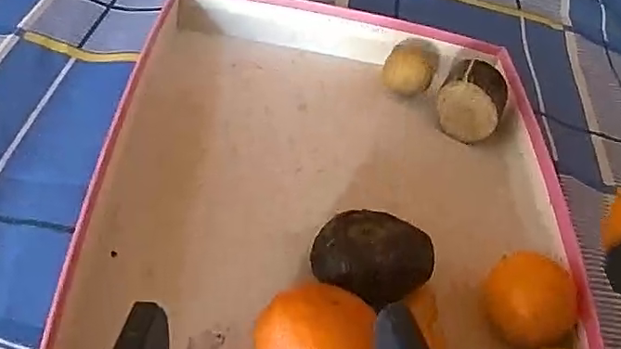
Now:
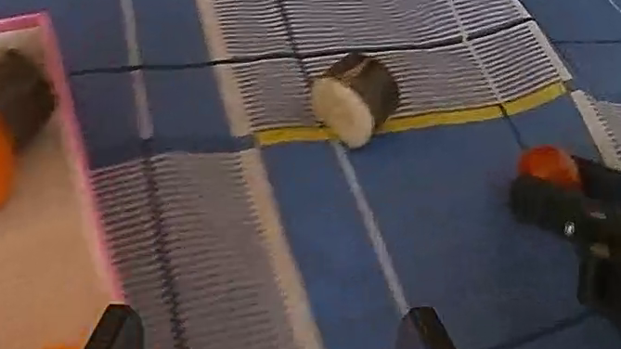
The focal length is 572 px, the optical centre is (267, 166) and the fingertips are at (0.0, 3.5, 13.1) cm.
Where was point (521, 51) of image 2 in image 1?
out of view
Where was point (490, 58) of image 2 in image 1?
out of view
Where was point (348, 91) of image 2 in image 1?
out of view
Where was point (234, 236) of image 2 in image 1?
[604, 244]
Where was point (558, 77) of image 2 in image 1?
out of view
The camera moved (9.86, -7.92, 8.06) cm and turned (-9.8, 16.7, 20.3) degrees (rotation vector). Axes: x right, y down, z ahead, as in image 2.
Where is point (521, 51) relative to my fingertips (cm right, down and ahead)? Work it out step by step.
In image 1: out of view, so can't triangulate
Depth by eye ≈ 27.4 cm
Right of the camera ≈ 13.3 cm
Down from the camera ≈ -6.0 cm
From the fingertips = (right, down, depth) - fingertips = (13.3, -6.0, 27.4) - (0.0, 3.5, 13.1) = (13.3, -9.5, 14.3) cm
Is that point where the fingertips would close? no
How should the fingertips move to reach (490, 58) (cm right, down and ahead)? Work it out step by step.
In image 1: out of view, so can't triangulate
Depth by eye ≈ 27.8 cm
Right of the camera ≈ 11.6 cm
Down from the camera ≈ -5.6 cm
From the fingertips = (right, down, depth) - fingertips = (11.6, -5.6, 27.8) - (0.0, 3.5, 13.1) = (11.6, -9.1, 14.7) cm
Is that point where the fingertips would close? no
